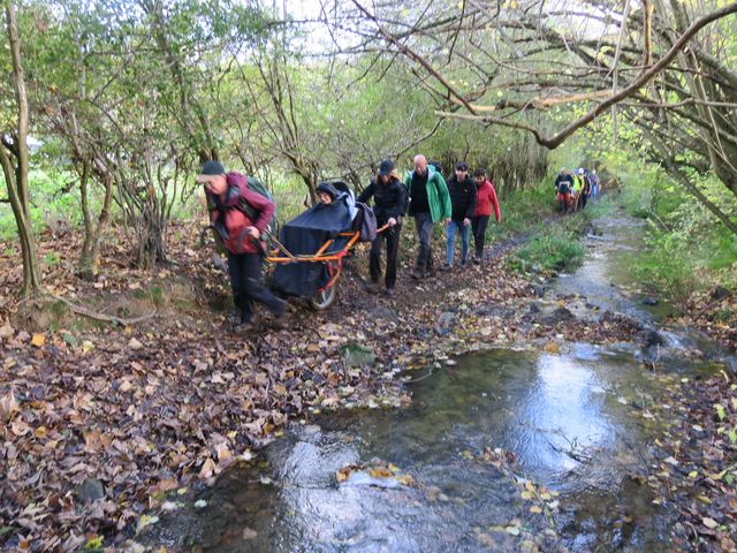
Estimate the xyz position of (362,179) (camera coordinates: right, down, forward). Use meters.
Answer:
(-0.16, -2.43, 13.10)

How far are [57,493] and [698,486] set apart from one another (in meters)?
4.93

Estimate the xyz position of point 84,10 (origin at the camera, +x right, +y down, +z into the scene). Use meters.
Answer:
(-3.17, -2.96, 5.85)

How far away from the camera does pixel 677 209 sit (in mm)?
17906

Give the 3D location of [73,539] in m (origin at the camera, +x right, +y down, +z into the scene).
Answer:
(-1.87, 1.67, 3.33)

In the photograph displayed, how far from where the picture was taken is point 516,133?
58.7ft

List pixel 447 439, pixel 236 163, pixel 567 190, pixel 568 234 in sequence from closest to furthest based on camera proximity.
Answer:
1. pixel 447 439
2. pixel 236 163
3. pixel 568 234
4. pixel 567 190

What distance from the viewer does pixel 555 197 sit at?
27172mm

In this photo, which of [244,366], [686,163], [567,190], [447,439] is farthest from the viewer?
[567,190]

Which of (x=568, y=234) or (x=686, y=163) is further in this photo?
(x=568, y=234)

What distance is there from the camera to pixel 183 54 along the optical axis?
21.6ft

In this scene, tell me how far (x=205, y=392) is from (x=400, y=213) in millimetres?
4849

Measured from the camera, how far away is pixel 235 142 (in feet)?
27.9

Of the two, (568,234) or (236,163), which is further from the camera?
(568,234)

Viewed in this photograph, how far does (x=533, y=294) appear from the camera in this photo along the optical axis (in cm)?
1067

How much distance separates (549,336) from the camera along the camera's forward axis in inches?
315

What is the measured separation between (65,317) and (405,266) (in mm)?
7136

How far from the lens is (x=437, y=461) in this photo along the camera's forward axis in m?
4.52

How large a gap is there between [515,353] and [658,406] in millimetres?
1936

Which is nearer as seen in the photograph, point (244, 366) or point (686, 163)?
point (244, 366)

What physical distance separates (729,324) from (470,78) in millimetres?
7286

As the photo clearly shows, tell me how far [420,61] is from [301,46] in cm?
613

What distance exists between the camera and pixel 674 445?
4.95 m
